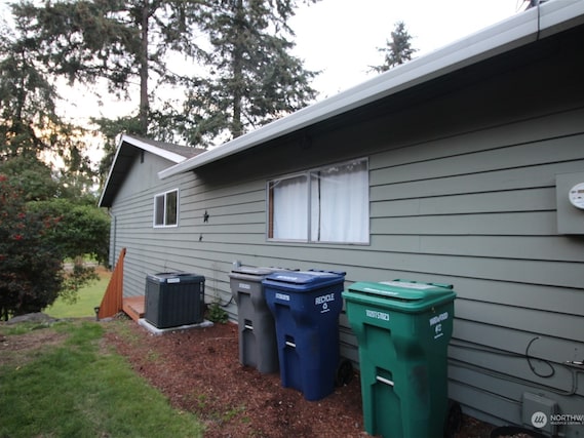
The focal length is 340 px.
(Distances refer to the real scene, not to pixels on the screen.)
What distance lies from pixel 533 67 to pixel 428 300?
188 centimetres

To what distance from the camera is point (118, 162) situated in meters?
10.9

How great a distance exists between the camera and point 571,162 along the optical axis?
7.66 feet

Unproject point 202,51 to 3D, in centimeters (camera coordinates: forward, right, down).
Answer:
(1606, -433, -808)

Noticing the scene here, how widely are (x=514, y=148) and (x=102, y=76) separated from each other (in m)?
18.4

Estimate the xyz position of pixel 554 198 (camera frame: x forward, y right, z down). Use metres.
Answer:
(2.39, 1.81, -0.14)

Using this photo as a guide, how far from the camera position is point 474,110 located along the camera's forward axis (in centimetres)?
283

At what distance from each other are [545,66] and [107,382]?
472 centimetres

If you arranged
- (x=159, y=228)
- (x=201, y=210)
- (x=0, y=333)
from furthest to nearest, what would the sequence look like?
(x=159, y=228), (x=201, y=210), (x=0, y=333)

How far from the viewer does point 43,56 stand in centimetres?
1532

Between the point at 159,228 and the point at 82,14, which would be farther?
the point at 82,14

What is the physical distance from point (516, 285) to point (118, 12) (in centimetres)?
1896

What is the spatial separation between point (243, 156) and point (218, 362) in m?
3.24

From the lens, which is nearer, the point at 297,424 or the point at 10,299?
the point at 297,424

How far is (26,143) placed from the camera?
1706cm

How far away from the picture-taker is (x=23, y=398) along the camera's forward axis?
3.02 meters

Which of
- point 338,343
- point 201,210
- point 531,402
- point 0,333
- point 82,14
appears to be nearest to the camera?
point 531,402

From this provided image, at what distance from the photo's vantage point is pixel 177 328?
523 cm

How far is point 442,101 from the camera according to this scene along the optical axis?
9.95 ft

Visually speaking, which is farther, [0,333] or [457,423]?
[0,333]

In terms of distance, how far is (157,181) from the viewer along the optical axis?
8934 millimetres

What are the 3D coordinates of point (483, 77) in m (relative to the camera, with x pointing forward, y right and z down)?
(2.76, 1.54, -1.14)

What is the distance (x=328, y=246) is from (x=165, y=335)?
9.59 feet
